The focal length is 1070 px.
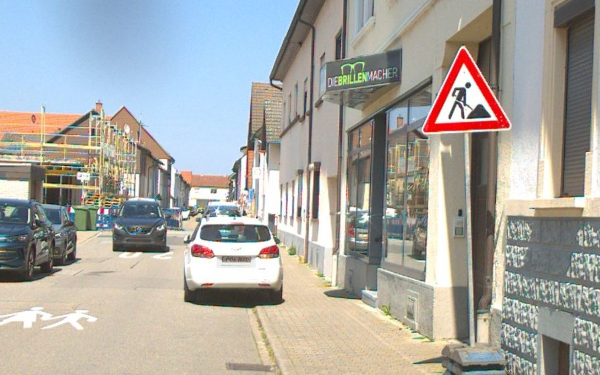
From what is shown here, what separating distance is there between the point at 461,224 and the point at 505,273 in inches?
120

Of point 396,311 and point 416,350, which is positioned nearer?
point 416,350

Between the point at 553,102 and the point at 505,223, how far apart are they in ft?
5.41

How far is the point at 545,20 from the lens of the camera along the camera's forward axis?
929cm

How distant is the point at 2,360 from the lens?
1091 cm

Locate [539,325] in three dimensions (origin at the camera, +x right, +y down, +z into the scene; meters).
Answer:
(2.03, 1.12, 9.01)

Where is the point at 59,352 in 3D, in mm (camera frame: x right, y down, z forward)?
(-2703, 1769, 11979)

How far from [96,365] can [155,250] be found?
27305mm

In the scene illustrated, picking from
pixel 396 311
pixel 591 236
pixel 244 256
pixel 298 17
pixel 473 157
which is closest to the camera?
pixel 591 236

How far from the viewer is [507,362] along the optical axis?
9366 mm

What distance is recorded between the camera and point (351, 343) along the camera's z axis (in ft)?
43.4

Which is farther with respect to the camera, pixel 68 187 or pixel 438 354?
pixel 68 187

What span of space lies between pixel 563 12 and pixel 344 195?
1517 centimetres

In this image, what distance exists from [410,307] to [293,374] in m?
4.51

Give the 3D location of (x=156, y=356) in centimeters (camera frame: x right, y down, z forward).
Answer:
(-163, 182, 1210)

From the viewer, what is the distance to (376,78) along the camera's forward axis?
17001 millimetres

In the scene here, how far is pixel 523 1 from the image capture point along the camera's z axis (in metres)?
9.97

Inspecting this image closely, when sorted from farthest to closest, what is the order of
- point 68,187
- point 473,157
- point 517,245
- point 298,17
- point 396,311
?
1. point 68,187
2. point 298,17
3. point 396,311
4. point 473,157
5. point 517,245

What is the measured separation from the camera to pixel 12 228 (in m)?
22.6

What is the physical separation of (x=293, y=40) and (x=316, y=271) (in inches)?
418

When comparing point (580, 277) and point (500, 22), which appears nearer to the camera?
point (580, 277)

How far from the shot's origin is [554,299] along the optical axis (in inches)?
344

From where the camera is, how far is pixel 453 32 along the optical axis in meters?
12.9
